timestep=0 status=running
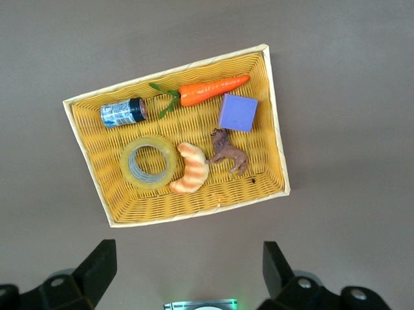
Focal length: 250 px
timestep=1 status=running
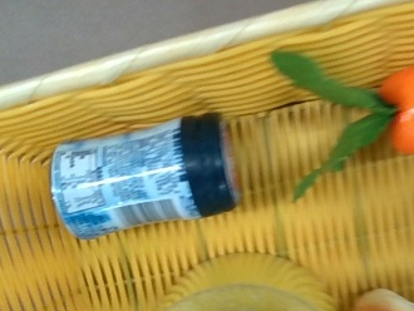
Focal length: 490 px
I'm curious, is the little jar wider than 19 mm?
yes
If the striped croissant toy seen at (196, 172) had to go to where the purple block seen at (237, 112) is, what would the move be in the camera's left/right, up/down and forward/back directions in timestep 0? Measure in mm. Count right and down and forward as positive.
[+80, -116, -61]
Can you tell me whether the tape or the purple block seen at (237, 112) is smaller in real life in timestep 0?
purple block
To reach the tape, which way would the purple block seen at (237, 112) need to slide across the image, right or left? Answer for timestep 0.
left
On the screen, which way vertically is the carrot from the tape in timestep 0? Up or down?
up
